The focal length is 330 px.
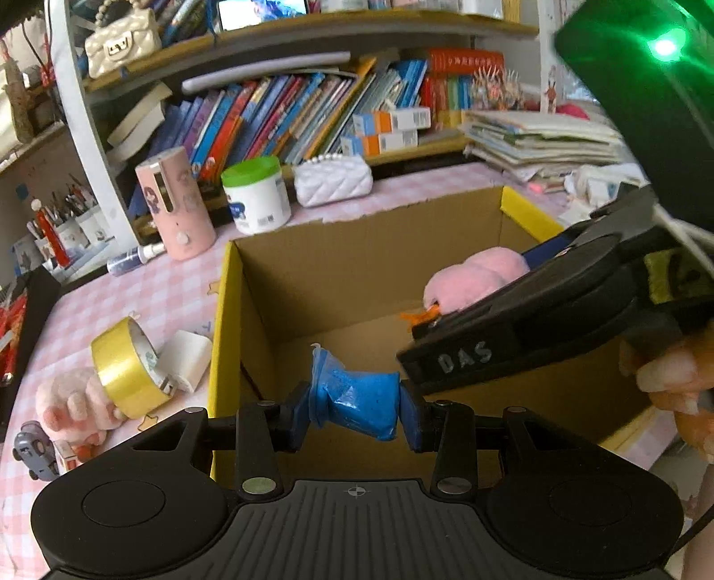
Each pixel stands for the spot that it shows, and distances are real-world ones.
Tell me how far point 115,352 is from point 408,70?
718 millimetres

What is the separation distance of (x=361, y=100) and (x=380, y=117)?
6.6cm

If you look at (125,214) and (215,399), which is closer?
(215,399)

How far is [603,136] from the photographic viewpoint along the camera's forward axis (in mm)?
457

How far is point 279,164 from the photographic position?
0.460 m

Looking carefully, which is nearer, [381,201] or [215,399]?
[215,399]

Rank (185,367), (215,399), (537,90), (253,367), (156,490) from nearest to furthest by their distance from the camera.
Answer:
(156,490) < (215,399) < (253,367) < (185,367) < (537,90)

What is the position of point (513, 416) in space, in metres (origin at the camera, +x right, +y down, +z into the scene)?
(0.046, 0.032, 0.088)

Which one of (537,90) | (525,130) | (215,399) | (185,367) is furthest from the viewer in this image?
(537,90)

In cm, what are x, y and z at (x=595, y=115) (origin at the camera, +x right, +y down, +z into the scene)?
(87.5, -71.4, 84.7)

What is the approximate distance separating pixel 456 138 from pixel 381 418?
70.8cm

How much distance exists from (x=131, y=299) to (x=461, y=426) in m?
0.503

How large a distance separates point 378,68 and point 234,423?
2.287 feet

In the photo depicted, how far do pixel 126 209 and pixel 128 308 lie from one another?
19.8 centimetres

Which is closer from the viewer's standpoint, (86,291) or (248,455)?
(248,455)

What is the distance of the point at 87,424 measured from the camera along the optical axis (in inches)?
8.49

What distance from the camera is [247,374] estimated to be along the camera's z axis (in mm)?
194

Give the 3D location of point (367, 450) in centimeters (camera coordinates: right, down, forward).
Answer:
(0.6, 10.5, 22.9)

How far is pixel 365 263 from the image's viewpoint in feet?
0.945

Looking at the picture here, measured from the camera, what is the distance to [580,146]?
460mm

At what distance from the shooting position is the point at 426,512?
2.08 inches

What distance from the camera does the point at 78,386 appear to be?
221mm

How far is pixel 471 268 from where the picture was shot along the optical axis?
178 millimetres
